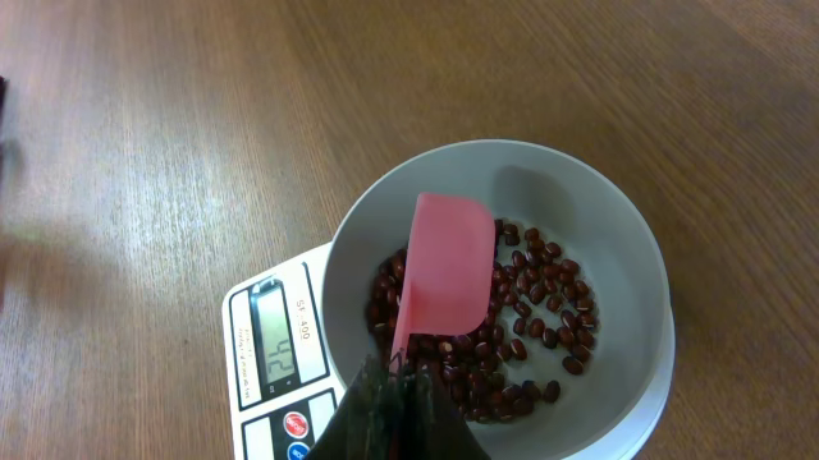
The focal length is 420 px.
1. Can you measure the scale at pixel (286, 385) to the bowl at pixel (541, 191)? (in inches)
6.3 inches
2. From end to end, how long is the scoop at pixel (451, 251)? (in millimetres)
40 millimetres
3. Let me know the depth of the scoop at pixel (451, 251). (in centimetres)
11.4 centimetres
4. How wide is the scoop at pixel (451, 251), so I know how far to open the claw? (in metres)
0.024 metres
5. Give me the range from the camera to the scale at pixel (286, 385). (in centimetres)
21.4 centimetres
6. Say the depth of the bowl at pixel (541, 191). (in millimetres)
179 millimetres
